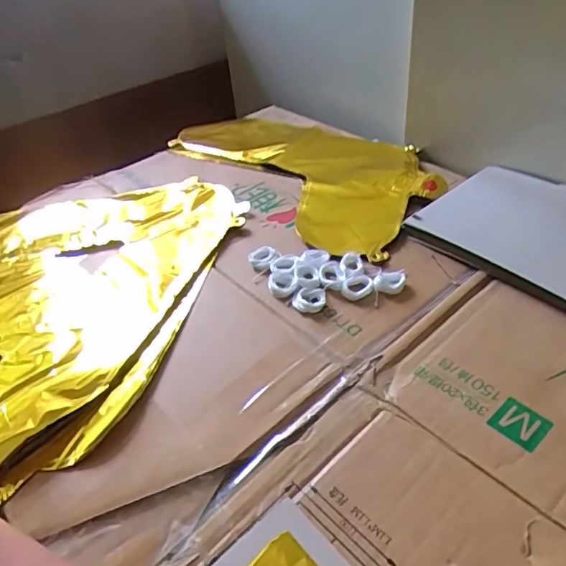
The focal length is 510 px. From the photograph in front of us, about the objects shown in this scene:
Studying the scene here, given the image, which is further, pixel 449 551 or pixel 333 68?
pixel 333 68

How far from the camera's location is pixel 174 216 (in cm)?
60.1

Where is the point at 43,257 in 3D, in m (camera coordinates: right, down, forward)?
(-0.263, -0.028, 0.563)

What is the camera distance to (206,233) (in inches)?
22.49

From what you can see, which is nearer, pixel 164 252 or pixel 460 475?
pixel 460 475

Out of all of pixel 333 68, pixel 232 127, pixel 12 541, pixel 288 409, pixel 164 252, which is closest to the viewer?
pixel 12 541

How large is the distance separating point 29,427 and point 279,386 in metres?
0.192

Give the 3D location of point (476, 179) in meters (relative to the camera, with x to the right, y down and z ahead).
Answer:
(0.228, -0.122, 0.604)

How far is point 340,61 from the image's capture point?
1.056 metres

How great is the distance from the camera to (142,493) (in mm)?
347

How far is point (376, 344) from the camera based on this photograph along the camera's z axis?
43.4 centimetres

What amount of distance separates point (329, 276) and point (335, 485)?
21.5cm

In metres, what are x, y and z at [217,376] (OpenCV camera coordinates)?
(-0.054, 0.076, 0.419)

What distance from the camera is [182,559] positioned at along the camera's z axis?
0.316 meters

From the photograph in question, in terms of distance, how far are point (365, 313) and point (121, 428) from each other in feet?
0.747

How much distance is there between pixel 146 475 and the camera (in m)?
0.355

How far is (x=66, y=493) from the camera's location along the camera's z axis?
1.155ft

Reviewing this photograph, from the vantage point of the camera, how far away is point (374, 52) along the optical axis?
1.028 meters

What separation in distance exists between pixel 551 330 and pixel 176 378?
1.040 feet

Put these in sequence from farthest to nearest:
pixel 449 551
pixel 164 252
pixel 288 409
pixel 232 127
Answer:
1. pixel 232 127
2. pixel 164 252
3. pixel 288 409
4. pixel 449 551

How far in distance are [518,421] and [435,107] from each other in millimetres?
485

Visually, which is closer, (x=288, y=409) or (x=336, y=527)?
(x=336, y=527)

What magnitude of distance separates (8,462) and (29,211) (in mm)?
385
